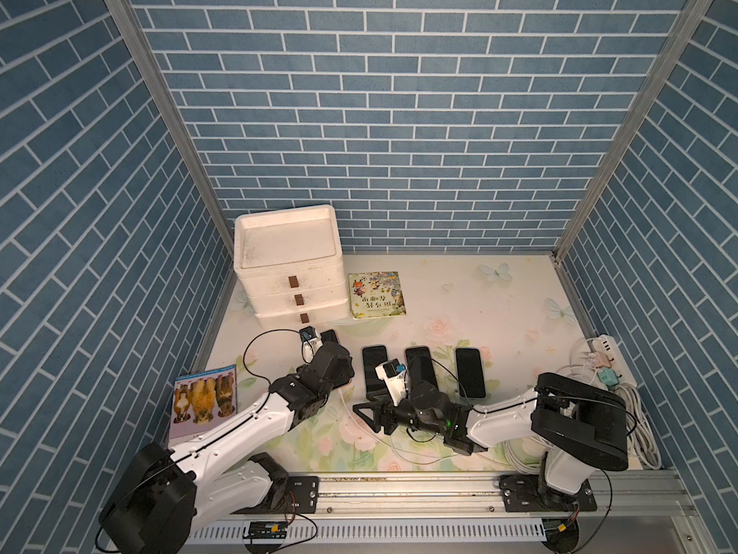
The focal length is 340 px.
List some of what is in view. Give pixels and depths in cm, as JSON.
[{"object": "green picture book", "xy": [377, 294], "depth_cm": 111.4}]
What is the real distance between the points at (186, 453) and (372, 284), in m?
0.760
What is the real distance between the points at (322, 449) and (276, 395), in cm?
31.7
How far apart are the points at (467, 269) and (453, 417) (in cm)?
61.2
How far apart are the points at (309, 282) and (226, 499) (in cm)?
50.8
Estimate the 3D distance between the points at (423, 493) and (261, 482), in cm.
36.5
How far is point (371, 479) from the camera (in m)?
0.784
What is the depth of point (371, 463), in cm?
79.4
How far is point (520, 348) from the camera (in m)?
0.994
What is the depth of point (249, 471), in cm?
61.8
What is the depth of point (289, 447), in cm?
81.8
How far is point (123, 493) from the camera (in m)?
0.419
